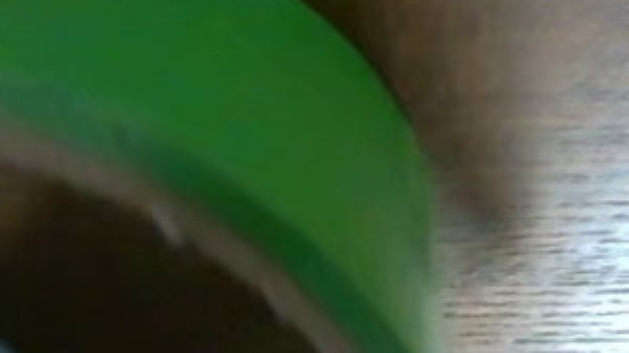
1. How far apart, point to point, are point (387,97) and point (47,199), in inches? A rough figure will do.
2 inches
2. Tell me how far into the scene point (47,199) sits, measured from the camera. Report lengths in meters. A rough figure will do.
0.11 meters
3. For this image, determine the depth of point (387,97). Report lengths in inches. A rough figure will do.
4 inches
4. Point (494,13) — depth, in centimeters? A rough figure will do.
9 centimeters
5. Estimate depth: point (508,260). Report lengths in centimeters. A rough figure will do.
11 centimeters
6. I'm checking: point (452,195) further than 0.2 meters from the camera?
No
